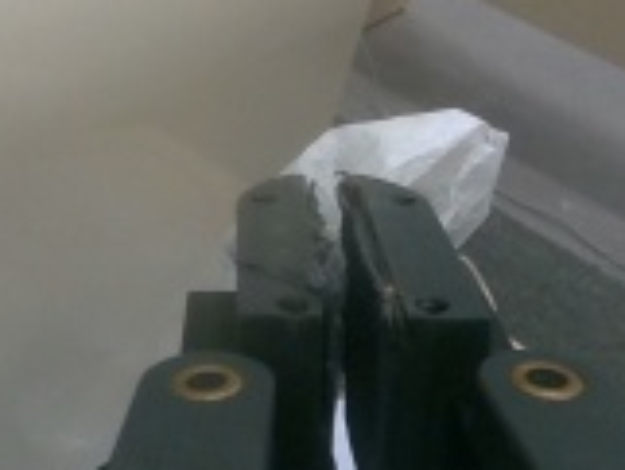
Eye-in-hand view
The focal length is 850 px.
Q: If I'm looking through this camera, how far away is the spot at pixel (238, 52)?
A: About 163 mm
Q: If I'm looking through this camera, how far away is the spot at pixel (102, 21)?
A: About 128 mm
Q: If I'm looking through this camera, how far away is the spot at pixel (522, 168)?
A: About 1744 mm
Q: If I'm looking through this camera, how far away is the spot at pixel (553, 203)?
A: About 1675 mm
